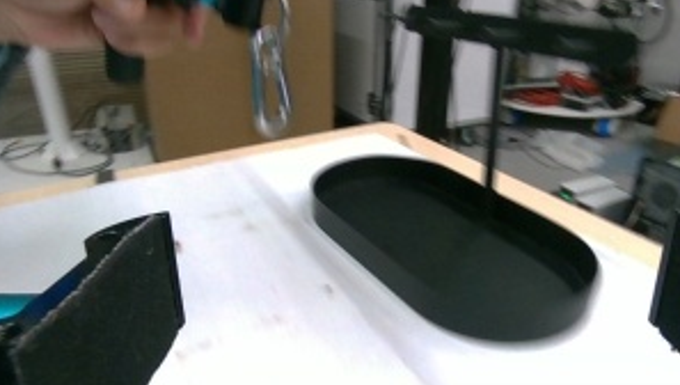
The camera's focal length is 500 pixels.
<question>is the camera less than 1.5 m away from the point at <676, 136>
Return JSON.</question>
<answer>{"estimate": false}</answer>
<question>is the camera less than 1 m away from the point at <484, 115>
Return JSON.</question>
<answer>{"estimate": false}</answer>
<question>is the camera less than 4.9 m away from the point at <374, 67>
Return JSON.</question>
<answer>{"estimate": true}</answer>
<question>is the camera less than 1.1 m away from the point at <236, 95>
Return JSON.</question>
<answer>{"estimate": false}</answer>
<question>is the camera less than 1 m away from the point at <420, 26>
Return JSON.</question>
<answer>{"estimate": true}</answer>
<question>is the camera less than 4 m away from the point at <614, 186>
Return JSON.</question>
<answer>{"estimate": true}</answer>
